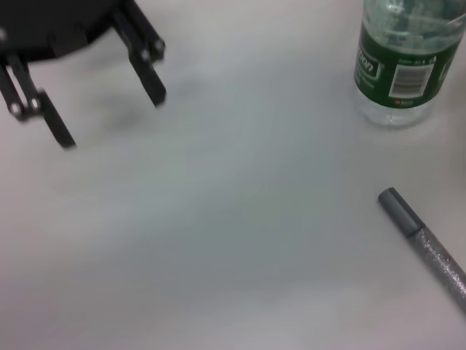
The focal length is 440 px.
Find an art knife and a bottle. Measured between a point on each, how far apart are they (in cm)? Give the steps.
Art knife: pixel (429, 249), depth ≈ 26.8 cm
Bottle: pixel (404, 63), depth ≈ 25.8 cm
Gap in the image plane ≈ 11.1 cm
Depth gap = 26.8 - 25.8 = 1.0 cm
Straight-line distance = √(gap in the image plane² + depth gap²) = √(11.1² + 1.0²) = 11.1 cm
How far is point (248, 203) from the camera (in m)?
0.31
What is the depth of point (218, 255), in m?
0.29
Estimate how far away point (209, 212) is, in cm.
30.8
